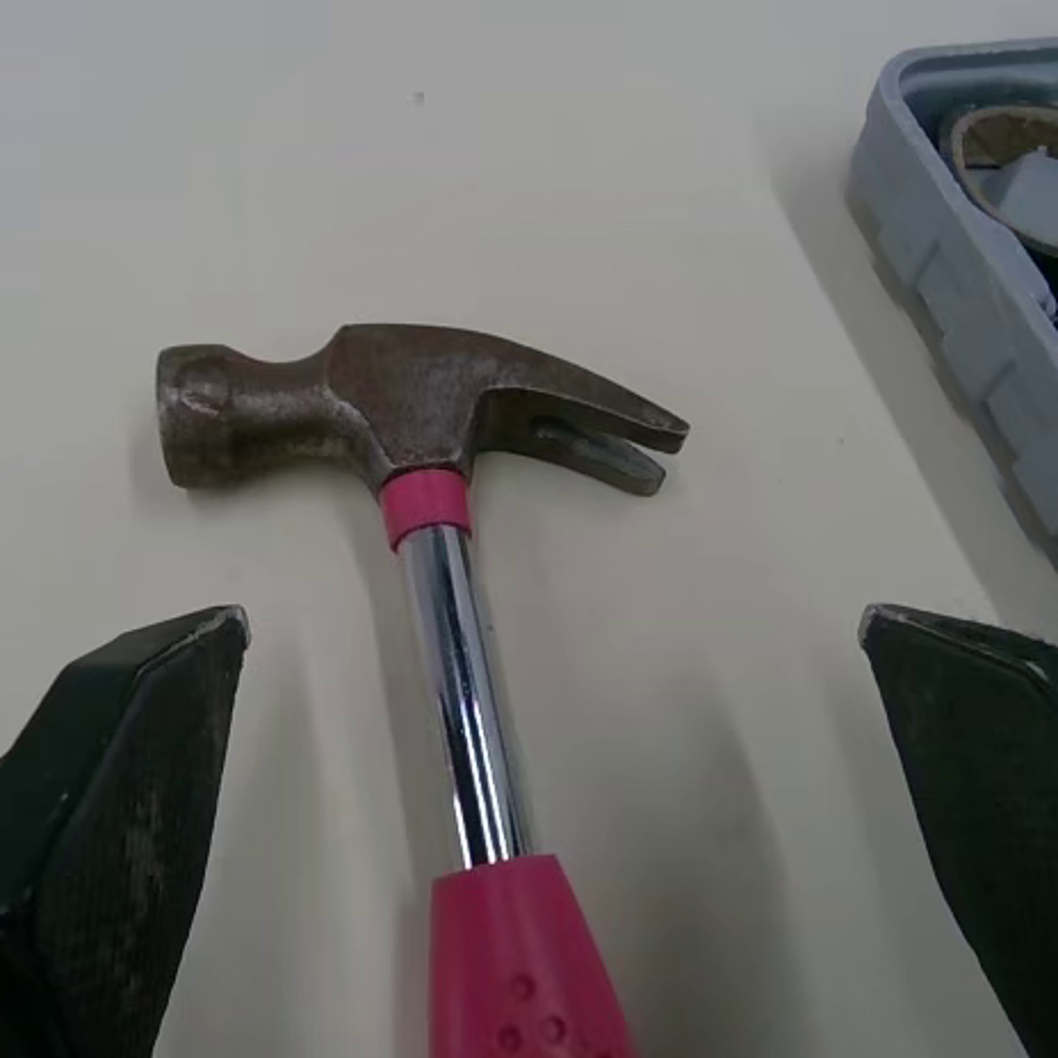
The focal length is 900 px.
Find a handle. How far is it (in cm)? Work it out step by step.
Position in the image: (527, 1020)
Edges: (432, 974), (607, 974)
Span in pixels = 607 - 432 = 175 px
Real span: about 1.9 cm
Distance = focal length * real span / span in pixels = 900 * 1.9 / 175 = 9.8 cm
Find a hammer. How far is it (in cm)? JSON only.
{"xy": [400, 404], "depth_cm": 12.7}
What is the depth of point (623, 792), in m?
0.120
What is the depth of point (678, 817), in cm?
11.9
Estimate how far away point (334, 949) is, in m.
0.109
